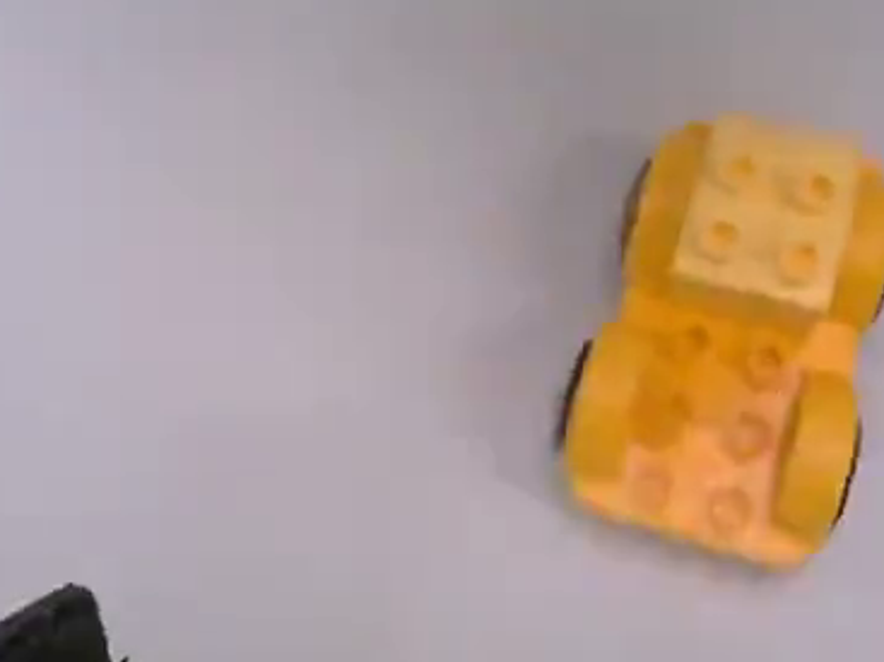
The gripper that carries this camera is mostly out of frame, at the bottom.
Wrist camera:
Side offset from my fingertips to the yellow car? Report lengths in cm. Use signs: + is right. 3.8
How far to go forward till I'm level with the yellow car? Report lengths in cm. 10.0
